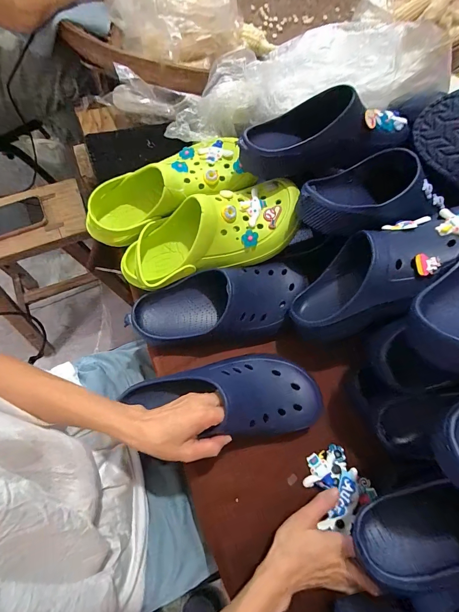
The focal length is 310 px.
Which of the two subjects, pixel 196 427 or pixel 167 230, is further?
pixel 167 230

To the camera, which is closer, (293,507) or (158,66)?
(293,507)

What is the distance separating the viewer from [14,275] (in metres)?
1.06

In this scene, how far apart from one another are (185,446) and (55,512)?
13.3cm

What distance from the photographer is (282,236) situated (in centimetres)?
46.1

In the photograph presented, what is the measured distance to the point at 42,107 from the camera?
792 mm

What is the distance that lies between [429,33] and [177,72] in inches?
15.98

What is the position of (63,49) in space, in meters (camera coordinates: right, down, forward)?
(-0.357, -0.552, 0.661)

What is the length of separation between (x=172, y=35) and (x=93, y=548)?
31.46 inches

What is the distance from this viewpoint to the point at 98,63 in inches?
24.03

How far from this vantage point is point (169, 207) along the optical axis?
1.548 feet

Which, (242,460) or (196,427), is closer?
(196,427)

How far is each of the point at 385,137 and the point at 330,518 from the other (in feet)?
1.75

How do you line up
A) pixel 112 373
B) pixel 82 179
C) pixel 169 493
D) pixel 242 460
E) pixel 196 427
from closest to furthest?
pixel 196 427 → pixel 242 460 → pixel 169 493 → pixel 112 373 → pixel 82 179

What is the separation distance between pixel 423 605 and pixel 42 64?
3.902ft

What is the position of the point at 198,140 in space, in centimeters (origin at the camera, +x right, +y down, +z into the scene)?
(-5.1, -27.0, 50.3)

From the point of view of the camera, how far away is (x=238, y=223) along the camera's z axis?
45.1 cm

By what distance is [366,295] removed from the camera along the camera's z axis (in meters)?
0.38

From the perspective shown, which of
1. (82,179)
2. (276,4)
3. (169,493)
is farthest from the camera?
(276,4)

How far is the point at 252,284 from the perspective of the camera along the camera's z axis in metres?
0.45

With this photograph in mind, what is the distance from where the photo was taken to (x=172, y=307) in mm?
479

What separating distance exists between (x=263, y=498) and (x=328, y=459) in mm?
106

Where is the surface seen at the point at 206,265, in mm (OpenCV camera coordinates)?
(-34, -61, 463)
